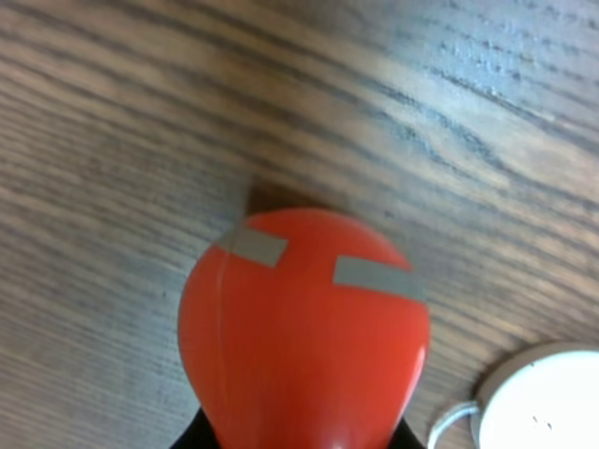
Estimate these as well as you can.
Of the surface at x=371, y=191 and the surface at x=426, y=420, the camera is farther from the surface at x=426, y=420.
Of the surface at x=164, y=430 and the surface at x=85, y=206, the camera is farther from the surface at x=164, y=430.
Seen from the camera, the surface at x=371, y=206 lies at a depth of 4.1 inches.
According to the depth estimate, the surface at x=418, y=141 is 3.9 inches from the camera.
